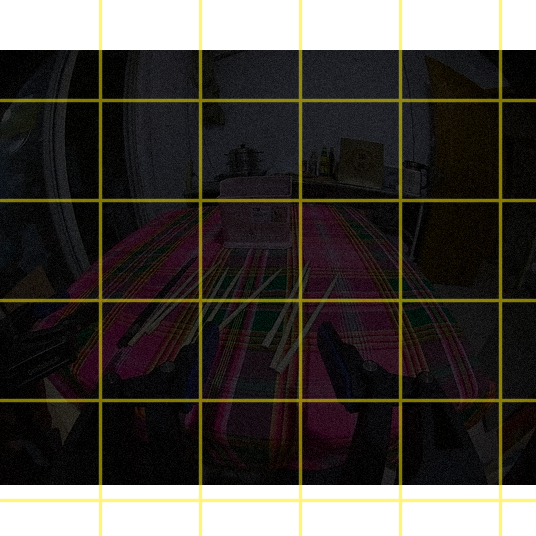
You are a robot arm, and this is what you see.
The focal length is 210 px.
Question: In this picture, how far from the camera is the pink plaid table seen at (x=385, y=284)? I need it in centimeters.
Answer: Somewhere near 29.4 cm.

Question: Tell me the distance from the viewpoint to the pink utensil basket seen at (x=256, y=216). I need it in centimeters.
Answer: Approximately 38.9 cm.

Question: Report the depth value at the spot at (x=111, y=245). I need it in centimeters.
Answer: The depth is 226.0 cm.

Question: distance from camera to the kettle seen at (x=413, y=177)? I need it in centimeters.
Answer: 97.2 cm from the camera.

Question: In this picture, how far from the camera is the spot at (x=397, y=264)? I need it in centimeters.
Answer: The spot at (x=397, y=264) sits about 34.1 cm away.

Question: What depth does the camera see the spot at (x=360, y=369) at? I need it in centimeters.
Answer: Roughly 7.2 cm from the viewpoint.

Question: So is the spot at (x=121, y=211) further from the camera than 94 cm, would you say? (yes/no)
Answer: yes

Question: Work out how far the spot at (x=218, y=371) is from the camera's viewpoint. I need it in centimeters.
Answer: Maybe 18.9 cm.

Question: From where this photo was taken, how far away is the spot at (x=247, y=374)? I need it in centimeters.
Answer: That's 18.7 cm.

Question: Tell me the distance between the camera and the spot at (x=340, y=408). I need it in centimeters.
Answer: Roughly 14.7 cm from the viewpoint.

